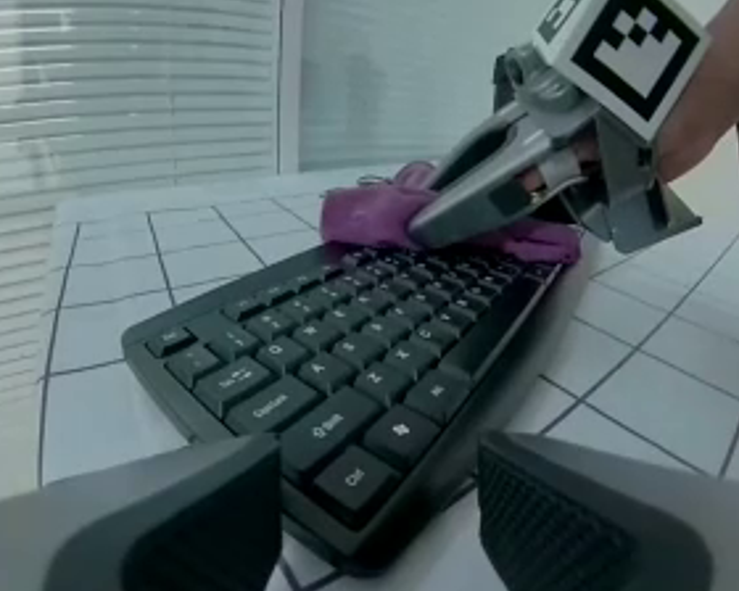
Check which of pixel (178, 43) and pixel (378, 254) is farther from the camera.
Pixel (178, 43)
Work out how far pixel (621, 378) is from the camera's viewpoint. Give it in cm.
Roughly 18.6 cm
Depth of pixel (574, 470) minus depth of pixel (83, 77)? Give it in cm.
Roughly -32.1 cm
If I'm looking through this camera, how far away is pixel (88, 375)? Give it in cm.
Roughly 16.7 cm
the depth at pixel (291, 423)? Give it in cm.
Roughly 13.1 cm
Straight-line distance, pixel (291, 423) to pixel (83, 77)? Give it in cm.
Roughly 52.1 cm
